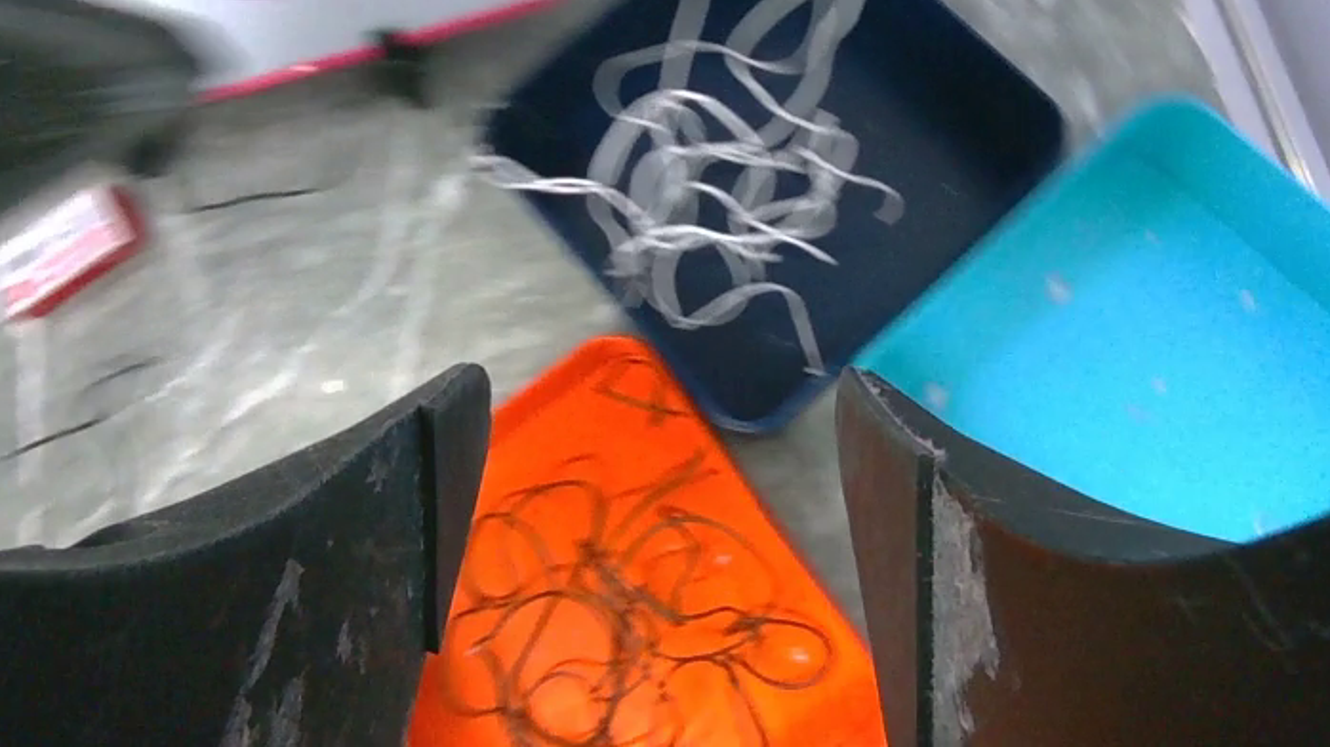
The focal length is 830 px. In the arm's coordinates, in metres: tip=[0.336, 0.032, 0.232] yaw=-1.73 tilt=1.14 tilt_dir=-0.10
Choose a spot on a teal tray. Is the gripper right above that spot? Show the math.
Teal tray: at (1180, 342)
Going straight down, the gripper lands at: (745, 459)
Offset right in the picture ≈ 0.187 m
Offset up in the picture ≈ 0.048 m
Picture right, in the arm's axes = (cos(yaw), sin(yaw)) = (cos(-1.73), sin(-1.73)) = (-0.159, -0.987)
Picture up, in the arm's axes = (-sin(yaw), cos(yaw)) = (0.987, -0.159)
Move = offset right × picture right + offset up × picture up = 0.187 × (-0.159, -0.987) + 0.048 × (0.987, -0.159) = (0.018, -0.192) m
Target = tip + move = (0.336, 0.032) + (0.018, -0.192) = (0.354, -0.160) m
Length of the move = √(0.018² + (-0.192)²) = 0.193 m
Lined up (within 0.02 m)? 0.193 ≥ 0.02, so no
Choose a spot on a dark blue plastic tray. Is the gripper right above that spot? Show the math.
Dark blue plastic tray: at (955, 126)
Going straight down, the gripper lands at: (745, 459)
Offset right in the picture ≈ 0.100 m
Offset up in the picture ≈ 0.152 m
Picture right, in the arm's axes = (cos(yaw), sin(yaw)) = (cos(-1.73), sin(-1.73)) = (-0.159, -0.987)
Picture up, in the arm's axes = (-sin(yaw), cos(yaw)) = (0.987, -0.159)
Move = offset right × picture right + offset up × picture up = 0.100 × (-0.159, -0.987) + 0.152 × (0.987, -0.159) = (0.134, -0.123) m
Target = tip + move = (0.336, 0.032) + (0.134, -0.123) = (0.470, -0.091) m
Length of the move = √(0.134² + (-0.123)²) = 0.182 m
Lined up (within 0.02 m)? 0.182 ≥ 0.02, so no
